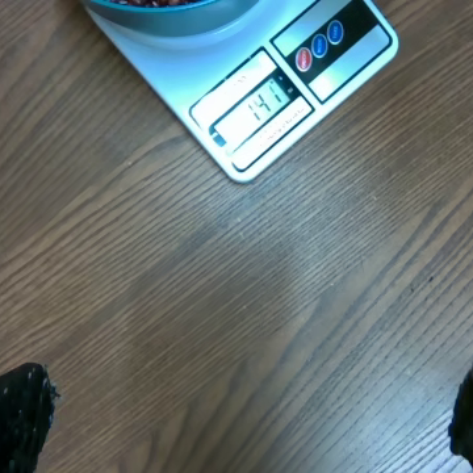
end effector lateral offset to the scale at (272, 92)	0.3 inches right.
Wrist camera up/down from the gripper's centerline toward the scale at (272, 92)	Up.
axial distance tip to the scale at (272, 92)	9.1 inches.
